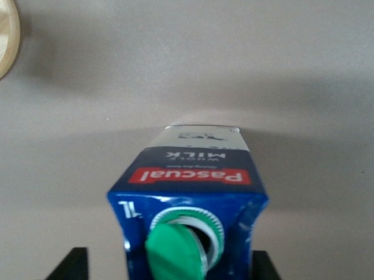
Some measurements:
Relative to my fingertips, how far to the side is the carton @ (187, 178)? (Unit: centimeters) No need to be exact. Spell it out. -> One centimetre right
